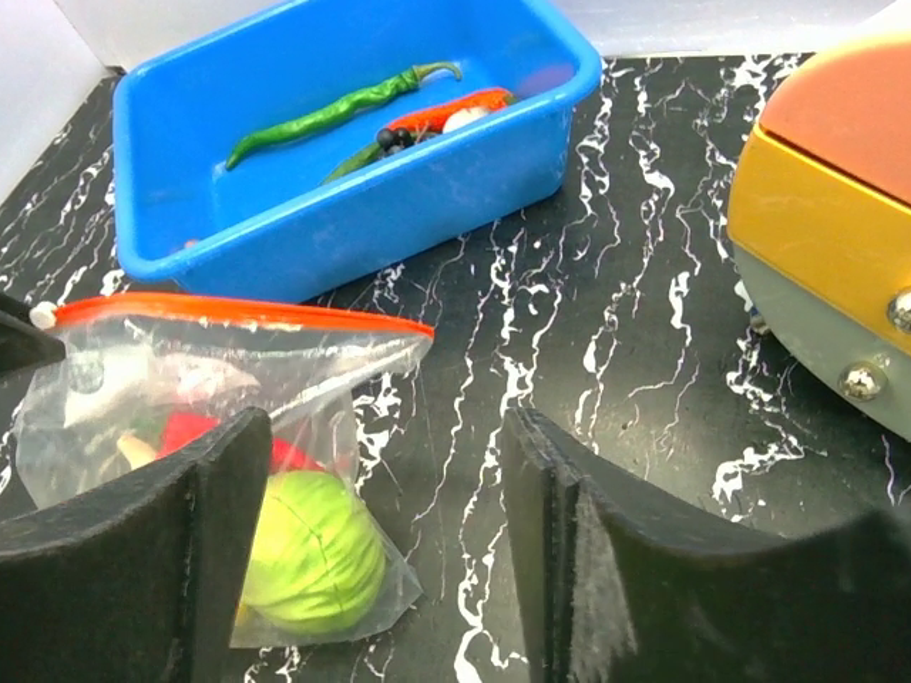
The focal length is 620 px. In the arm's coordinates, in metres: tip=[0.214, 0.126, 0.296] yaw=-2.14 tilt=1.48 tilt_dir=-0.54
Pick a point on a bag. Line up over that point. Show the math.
Bag: pixel (180, 359)
Spot straight below the gripper: (524, 624)
Offset right in the picture ≈ -0.155 m
Offset up in the picture ≈ 0.116 m
Picture right, in the arm's axes = (cos(yaw), sin(yaw)) = (cos(-2.14), sin(-2.14)) = (-0.539, -0.842)
Picture up, in the arm's axes = (-sin(yaw), cos(yaw)) = (0.842, -0.539)
Move = offset right × picture right + offset up × picture up = -0.155 × (-0.539, -0.842) + 0.116 × (0.842, -0.539) = (0.181, 0.068) m
Target = tip + move = (0.214, 0.126) + (0.181, 0.068) = (0.395, 0.194) m
Length of the move = √(0.181² + 0.068²) = 0.193 m
Lined up before moving (within 0.02 m)? 0.193 ≥ 0.02, so no
